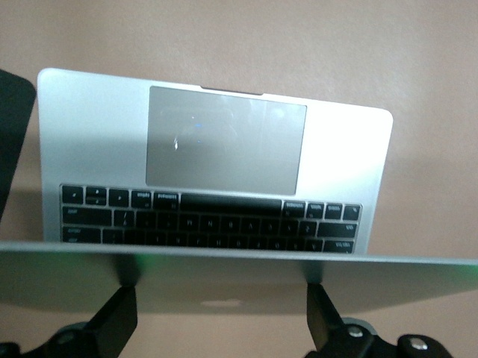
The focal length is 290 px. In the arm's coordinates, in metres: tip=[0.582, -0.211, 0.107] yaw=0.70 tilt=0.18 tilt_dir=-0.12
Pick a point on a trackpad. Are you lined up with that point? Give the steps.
Trackpad: pixel (224, 145)
Where the gripper would land: (215, 225)
Gap right in the image ≈ 0.010 m
Gap up in the image ≈ 0.073 m
Image right, in the arm's axes = (cos(yaw), sin(yaw)) = (cos(0.70), sin(0.70)) = (0.765, 0.644)
Image up, in the arm's axes = (-sin(yaw), cos(yaw)) = (-0.644, 0.765)
Move = gap right · image right + gap up · image up = 0.010 · (0.765, 0.644) + 0.073 · (-0.644, 0.765) = (-0.039, 0.062) m
Target = tip + move = (0.582, -0.211) + (-0.039, 0.062) = (0.543, -0.149) m
Length of the move = √((-0.039)² + 0.062²) = 0.073 m
Lined up (within 0.02 m)? 0.073 ≥ 0.02, so no
